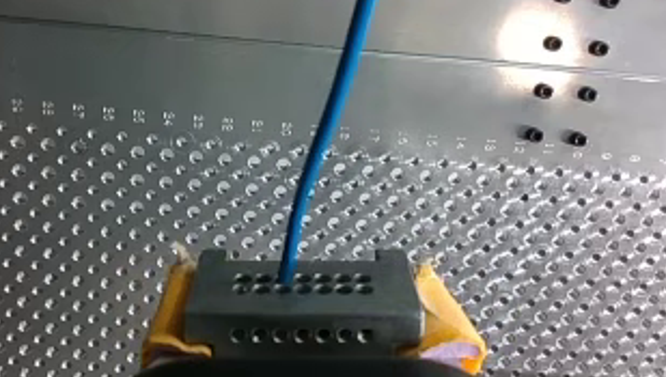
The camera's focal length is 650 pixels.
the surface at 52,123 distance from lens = 42.8 cm
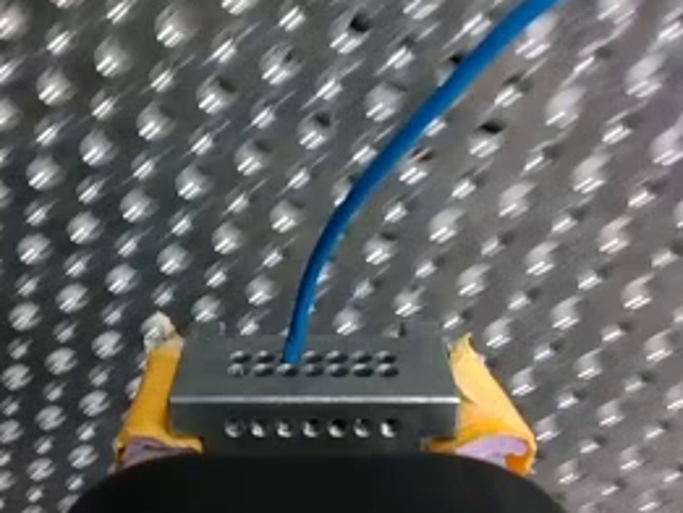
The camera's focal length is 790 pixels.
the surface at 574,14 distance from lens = 19.0 cm
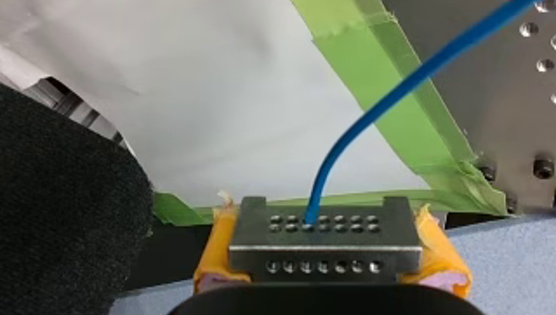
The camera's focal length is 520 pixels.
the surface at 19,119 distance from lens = 43.8 cm
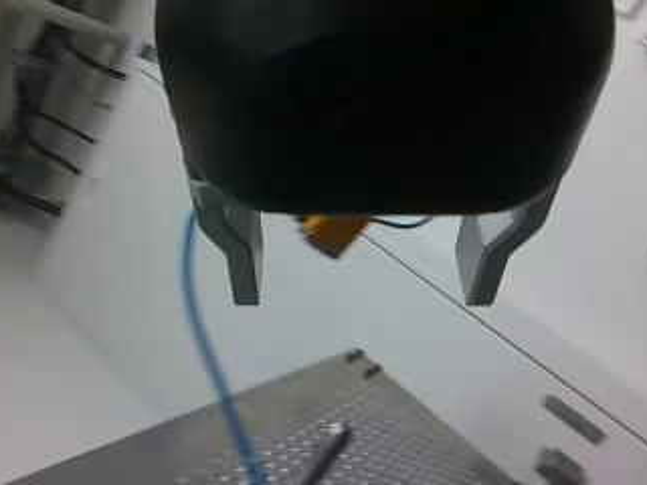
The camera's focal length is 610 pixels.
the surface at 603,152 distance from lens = 131.1 cm
